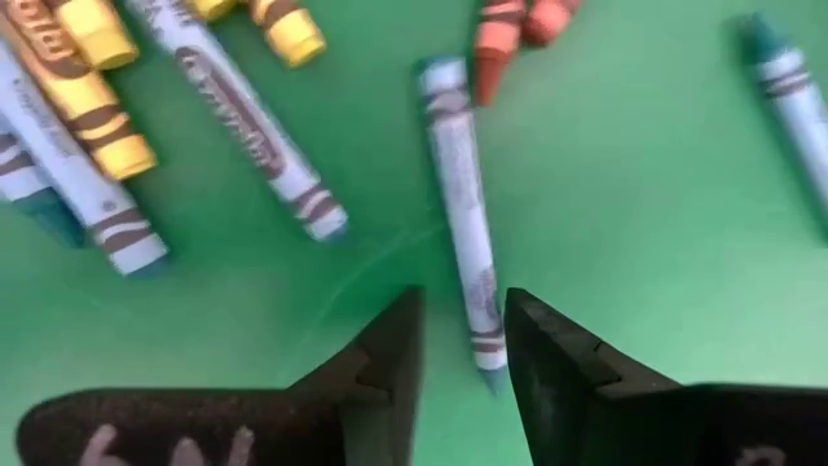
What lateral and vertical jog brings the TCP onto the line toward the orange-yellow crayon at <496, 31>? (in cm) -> Aiming the tool tip at the orange-yellow crayon at <496, 31> without moving forward requires 0.6 centimeters to the right and 6.5 centimeters up.
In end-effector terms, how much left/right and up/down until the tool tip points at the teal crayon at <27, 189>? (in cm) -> To line the gripper up with the teal crayon at <27, 189>, it should move 7.9 centimeters to the left and 3.8 centimeters up.
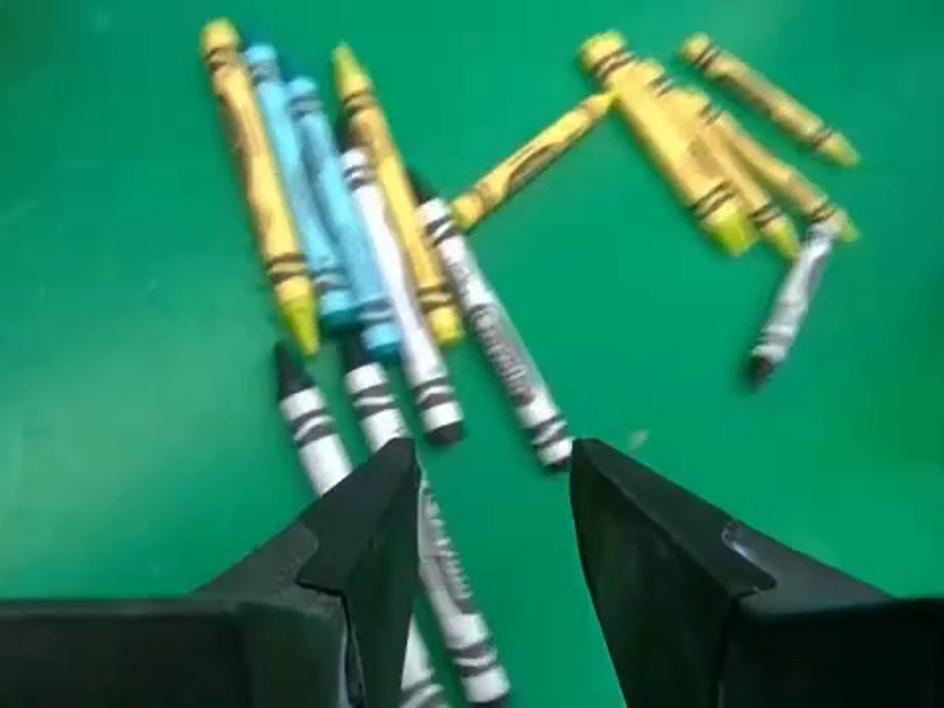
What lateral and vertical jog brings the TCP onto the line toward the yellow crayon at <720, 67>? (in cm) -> Aiming the tool tip at the yellow crayon at <720, 67> without moving forward requires 10.2 centimeters to the right and 7.9 centimeters up.
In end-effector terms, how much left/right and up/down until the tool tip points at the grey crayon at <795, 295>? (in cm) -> To line the gripper up with the grey crayon at <795, 295>, it should move 11.2 centimeters to the right and 0.2 centimeters up.
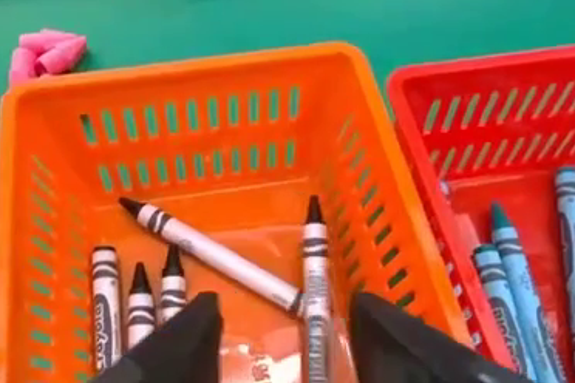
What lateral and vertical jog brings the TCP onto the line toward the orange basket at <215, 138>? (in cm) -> Aiming the tool tip at the orange basket at <215, 138> without moving forward requires 1.9 centimeters to the left and 2.5 centimeters up.
